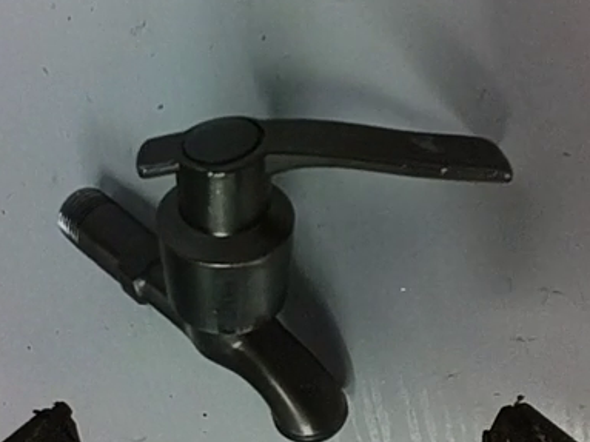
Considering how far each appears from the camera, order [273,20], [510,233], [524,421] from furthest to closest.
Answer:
[273,20] → [510,233] → [524,421]

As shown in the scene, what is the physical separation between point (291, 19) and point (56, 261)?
0.136m

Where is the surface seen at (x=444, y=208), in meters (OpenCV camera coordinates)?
(0.035, -0.003, 0.122)

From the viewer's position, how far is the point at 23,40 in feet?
0.637

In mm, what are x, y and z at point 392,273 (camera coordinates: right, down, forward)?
(24, 13, 131)

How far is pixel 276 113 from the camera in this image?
0.458ft

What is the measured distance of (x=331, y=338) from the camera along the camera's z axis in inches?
5.59

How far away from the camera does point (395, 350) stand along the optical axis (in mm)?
133

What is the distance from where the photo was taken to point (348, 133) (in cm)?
10.3

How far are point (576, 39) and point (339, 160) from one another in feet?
0.197

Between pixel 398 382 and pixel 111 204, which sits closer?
pixel 398 382

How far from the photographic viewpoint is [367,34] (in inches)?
4.87

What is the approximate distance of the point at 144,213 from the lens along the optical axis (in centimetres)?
17.0

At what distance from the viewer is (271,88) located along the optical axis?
13.9 cm

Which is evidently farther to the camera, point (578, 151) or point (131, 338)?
point (131, 338)

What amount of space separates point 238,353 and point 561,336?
78 mm

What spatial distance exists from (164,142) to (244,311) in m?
0.040
